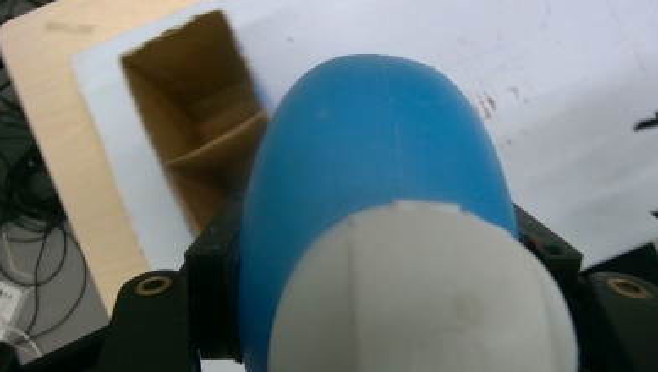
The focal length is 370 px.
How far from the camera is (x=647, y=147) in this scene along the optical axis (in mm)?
464

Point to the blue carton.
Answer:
(198,146)

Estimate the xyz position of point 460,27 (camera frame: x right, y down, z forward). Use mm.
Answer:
(169, -203, 470)

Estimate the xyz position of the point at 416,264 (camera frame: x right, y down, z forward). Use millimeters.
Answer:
(15, 13, 62)

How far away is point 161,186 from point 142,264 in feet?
0.35

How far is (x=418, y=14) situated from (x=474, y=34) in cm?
7.6

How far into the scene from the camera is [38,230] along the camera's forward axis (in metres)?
1.16

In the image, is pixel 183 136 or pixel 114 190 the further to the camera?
pixel 114 190

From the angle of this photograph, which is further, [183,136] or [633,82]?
[633,82]

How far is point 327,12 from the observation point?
0.47 metres

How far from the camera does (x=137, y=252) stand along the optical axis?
48.3 cm

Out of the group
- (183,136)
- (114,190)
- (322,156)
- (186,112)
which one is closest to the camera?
(322,156)

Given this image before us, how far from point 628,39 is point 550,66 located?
0.10 meters

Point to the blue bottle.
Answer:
(376, 171)

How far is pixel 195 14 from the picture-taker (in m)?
0.48

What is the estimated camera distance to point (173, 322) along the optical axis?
0.07m

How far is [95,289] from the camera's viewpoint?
1154mm

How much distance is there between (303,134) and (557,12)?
527 mm

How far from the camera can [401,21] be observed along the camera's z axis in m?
0.47
